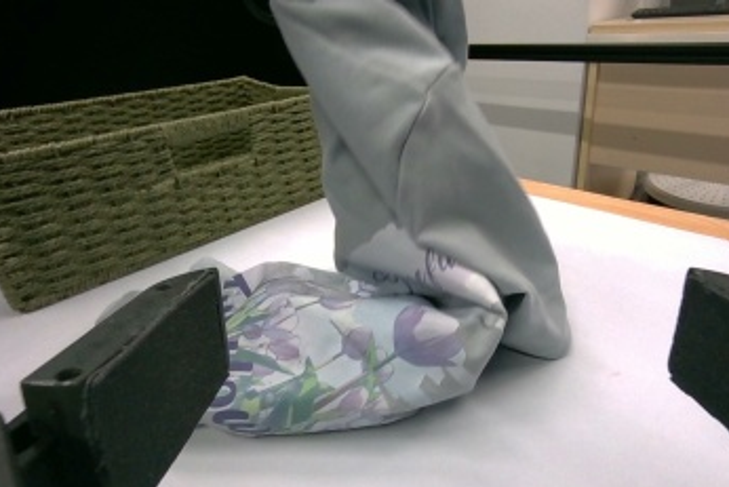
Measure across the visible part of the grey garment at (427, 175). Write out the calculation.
True size ~ 9.7 cm
Endpoints: (329, 200), (505, 156)
Apparent size = sqrt((505 - 329)**2 + (200 - 156)**2) = 181 px
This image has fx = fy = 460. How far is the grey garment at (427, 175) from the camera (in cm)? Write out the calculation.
Distance from the camera = focal length * true size / apparent size = 460 * 9.7 / 181 = 24.7 cm
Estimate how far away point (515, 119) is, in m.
1.55
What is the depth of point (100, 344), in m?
0.06
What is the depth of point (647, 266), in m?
0.36
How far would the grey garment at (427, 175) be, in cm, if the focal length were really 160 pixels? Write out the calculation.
Distance from the camera = focal length * true size / apparent size = 160 * 9.7 / 181 = 8.6 cm
